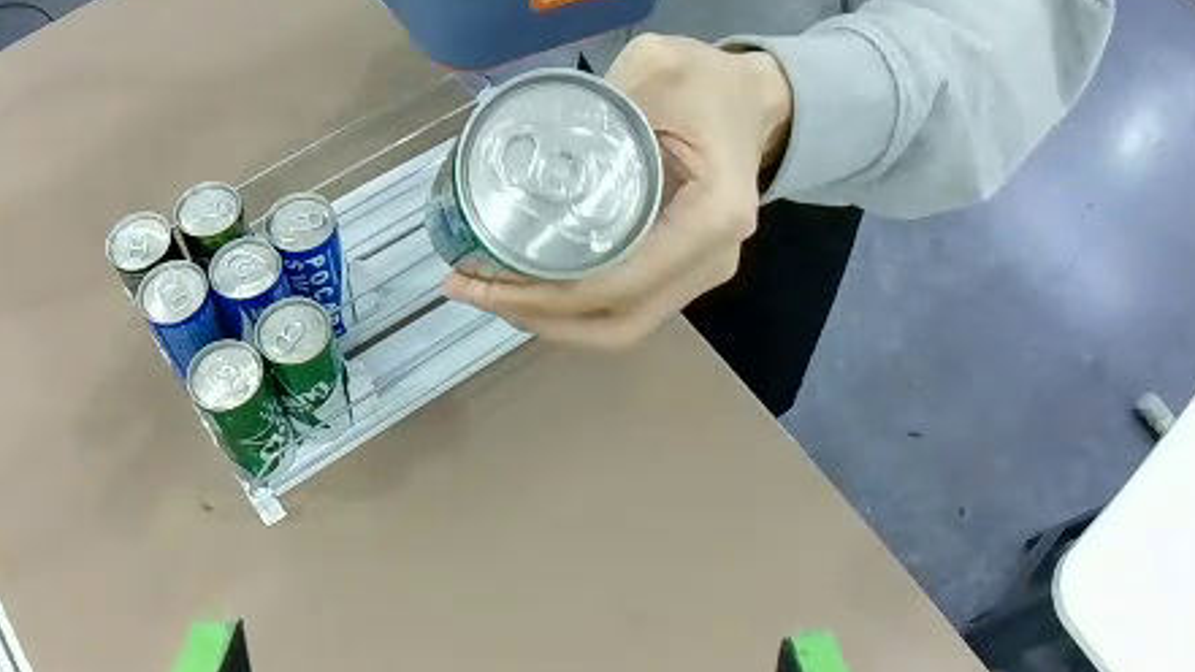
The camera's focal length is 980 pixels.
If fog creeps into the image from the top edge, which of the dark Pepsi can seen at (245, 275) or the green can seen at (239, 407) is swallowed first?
The dark Pepsi can
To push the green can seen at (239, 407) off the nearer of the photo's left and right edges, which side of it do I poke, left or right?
Right
